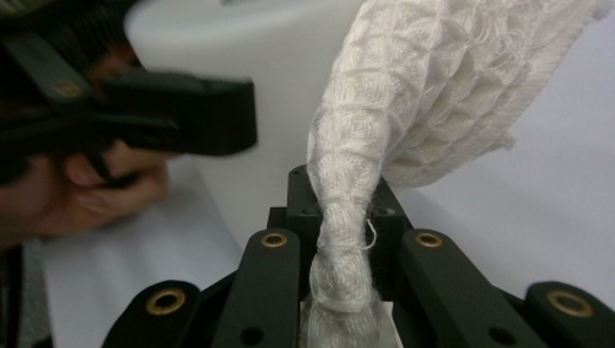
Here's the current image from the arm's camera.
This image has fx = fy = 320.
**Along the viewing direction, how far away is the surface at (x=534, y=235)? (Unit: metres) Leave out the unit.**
0.158

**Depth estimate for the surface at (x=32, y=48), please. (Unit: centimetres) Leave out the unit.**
10.0

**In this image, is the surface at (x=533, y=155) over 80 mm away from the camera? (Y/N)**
Y.

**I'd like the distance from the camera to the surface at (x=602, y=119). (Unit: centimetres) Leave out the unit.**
19.3

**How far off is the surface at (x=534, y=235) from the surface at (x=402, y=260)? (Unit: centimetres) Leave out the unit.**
12.9

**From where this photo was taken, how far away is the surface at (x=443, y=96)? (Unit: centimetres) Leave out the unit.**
9.4

